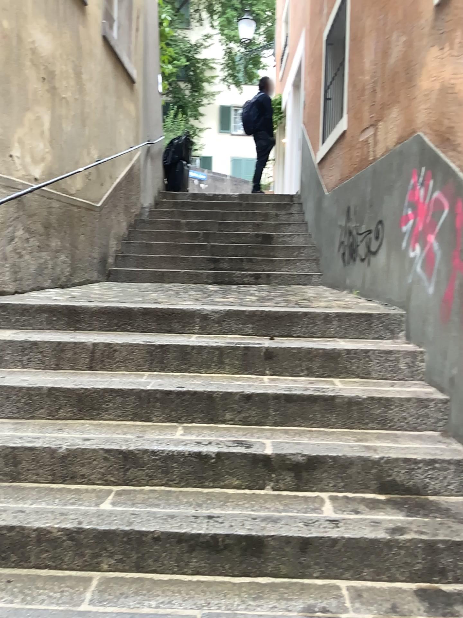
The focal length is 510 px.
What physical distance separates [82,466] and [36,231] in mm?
2239

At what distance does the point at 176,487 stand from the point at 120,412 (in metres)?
0.49

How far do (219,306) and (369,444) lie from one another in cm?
136

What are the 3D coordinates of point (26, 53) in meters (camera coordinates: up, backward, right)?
(1.73, -3.56, -1.42)

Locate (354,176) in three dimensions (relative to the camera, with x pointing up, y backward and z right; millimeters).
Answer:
(989, -4023, 974)

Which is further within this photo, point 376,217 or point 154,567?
point 376,217

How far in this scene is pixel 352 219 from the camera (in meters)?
4.00

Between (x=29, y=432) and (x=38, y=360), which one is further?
(x=38, y=360)

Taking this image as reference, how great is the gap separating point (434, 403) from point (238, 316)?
3.77ft

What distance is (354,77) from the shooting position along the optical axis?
4.18 meters

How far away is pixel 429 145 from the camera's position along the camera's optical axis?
2.51m

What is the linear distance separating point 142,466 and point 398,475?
1.01 m

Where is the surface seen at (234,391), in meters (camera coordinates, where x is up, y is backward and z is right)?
(-0.41, -2.37, 0.02)

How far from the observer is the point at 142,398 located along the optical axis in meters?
2.35

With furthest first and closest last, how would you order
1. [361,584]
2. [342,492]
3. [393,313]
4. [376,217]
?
[376,217]
[393,313]
[342,492]
[361,584]

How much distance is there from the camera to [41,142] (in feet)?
12.5

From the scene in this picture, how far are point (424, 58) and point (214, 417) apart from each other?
2.10 m

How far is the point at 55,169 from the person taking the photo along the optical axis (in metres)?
4.12

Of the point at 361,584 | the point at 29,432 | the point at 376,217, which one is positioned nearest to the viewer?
the point at 361,584

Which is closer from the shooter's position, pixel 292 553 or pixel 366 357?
pixel 292 553

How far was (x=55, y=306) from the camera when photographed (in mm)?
3047

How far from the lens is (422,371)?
8.27ft

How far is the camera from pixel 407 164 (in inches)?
111
